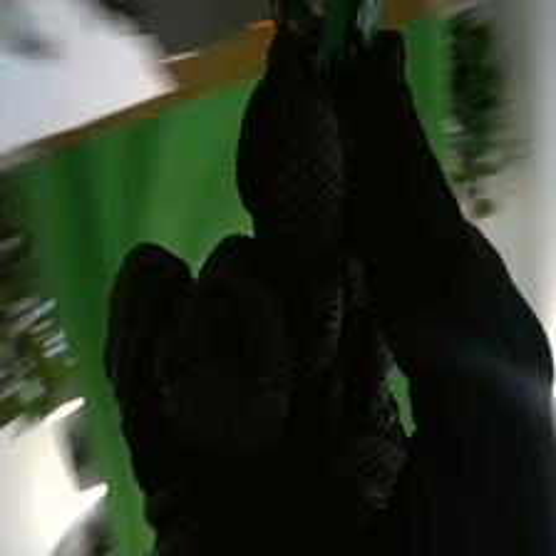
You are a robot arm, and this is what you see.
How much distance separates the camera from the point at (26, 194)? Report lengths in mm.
1153
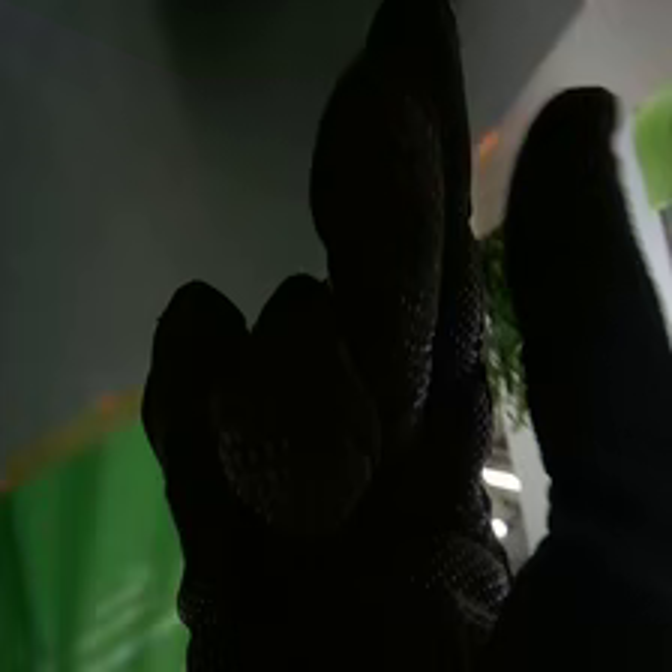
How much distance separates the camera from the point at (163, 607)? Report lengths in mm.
1153
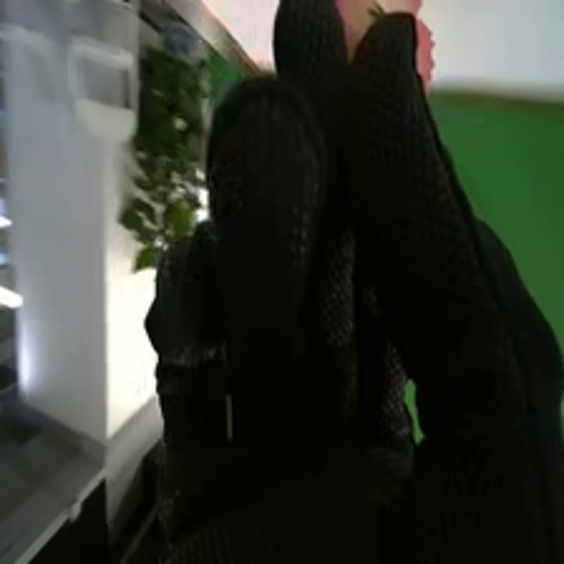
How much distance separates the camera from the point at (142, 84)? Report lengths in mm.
2430
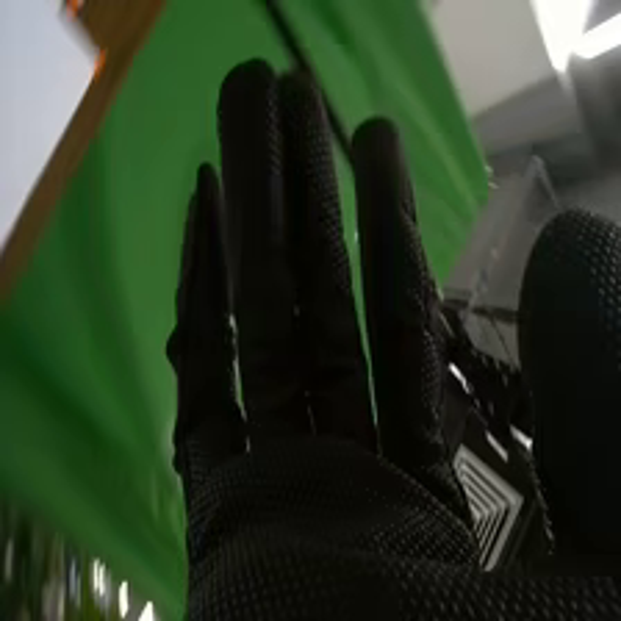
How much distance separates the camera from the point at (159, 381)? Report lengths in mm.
1183
